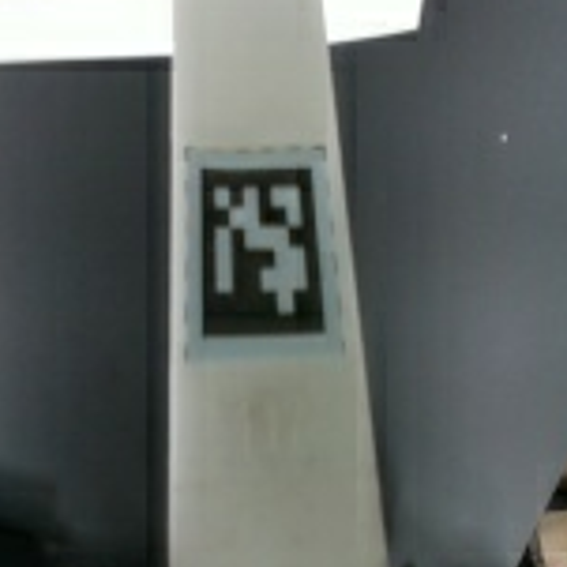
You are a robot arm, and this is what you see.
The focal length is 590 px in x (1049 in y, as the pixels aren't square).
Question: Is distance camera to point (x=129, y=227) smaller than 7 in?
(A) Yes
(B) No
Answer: (B) No

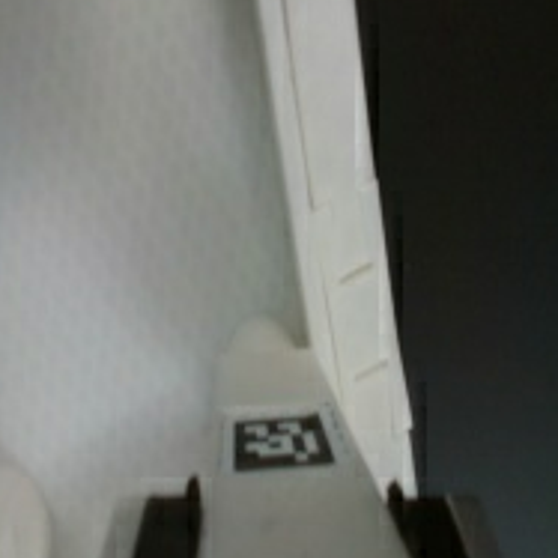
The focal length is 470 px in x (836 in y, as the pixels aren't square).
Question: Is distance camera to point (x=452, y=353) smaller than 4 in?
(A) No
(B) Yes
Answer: (A) No

